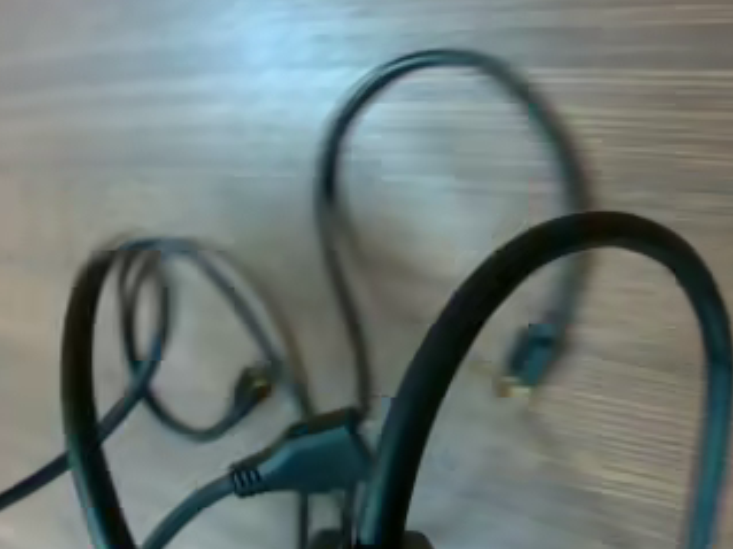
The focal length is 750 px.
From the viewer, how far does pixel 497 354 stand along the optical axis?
0.934 ft

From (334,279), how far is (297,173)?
48 millimetres

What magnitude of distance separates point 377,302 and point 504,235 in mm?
63

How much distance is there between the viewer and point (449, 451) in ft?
0.995

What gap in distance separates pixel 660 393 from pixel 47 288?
0.333m

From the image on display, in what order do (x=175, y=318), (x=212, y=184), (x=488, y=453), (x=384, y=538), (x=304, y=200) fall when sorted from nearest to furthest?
(x=384, y=538) → (x=488, y=453) → (x=304, y=200) → (x=212, y=184) → (x=175, y=318)

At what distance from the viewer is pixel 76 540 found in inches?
17.91

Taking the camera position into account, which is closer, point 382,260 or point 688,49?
point 688,49

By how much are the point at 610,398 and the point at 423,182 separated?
10.6 cm

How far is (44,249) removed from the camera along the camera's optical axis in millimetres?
421

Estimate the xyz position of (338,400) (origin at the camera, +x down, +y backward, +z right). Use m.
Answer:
(0.056, -0.329, -0.012)

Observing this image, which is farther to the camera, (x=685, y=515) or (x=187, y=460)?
(x=187, y=460)

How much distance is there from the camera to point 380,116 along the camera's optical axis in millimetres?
295

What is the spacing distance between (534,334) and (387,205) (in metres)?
0.077

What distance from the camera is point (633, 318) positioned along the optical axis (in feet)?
0.838

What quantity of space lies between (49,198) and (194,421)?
149 mm

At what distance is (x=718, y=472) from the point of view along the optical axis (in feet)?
0.816

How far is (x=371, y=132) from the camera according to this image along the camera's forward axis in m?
0.299

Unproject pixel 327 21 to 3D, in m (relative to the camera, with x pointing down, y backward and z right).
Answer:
(-0.101, -0.300, -0.016)

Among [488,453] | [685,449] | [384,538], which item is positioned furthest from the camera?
[488,453]

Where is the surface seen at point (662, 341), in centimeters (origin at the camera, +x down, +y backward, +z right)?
(2.3, -25.2, 10.1)

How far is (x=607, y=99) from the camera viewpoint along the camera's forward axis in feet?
0.816

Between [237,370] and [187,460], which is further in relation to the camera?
[187,460]
